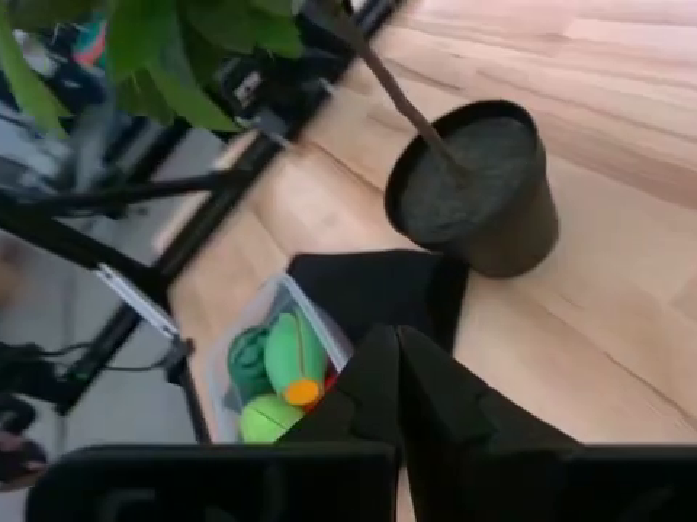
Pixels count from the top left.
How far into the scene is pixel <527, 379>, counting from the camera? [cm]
33.2 cm
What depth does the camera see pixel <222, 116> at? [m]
0.196 m
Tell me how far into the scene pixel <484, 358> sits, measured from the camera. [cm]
36.1 cm
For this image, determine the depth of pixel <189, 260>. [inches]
30.2 in
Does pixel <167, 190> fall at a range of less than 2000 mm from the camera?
Yes
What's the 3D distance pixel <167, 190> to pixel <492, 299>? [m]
0.529 m
